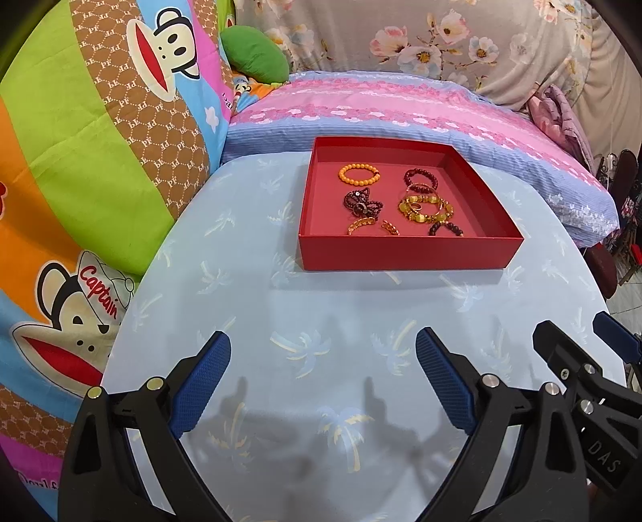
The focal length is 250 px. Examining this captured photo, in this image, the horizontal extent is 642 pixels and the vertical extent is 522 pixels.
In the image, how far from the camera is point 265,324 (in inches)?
8.50

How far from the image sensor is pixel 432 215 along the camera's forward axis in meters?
0.304

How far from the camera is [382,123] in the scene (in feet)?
1.507

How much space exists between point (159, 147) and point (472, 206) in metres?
0.472

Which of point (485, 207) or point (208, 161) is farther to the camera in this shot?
point (208, 161)

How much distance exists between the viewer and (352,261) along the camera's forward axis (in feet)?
0.778

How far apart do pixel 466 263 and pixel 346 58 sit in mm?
1169

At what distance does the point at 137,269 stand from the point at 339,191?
0.308 metres

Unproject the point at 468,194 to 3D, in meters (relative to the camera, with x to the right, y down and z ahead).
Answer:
(0.224, -0.100, 0.318)

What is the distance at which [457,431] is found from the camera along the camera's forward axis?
0.140 m

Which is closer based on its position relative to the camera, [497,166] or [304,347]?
[304,347]

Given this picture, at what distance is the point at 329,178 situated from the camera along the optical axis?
0.368 m

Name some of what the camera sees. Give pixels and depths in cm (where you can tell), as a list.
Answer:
- shallow red box (409,253): 22.4 cm
- bright striped blanket (80,161)
- orange bead bracelet (358,175)
- round tabletop (329,313): 22.1 cm
- long pillow (401,105): 58.7 cm
- dark red bead bracelet (420,179)

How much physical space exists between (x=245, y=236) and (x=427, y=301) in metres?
0.219

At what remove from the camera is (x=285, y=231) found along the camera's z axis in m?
0.295

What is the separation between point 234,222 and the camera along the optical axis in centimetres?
31.1

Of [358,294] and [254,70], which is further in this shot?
[254,70]

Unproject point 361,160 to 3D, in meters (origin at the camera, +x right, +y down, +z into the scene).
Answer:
(0.070, -0.172, 0.397)
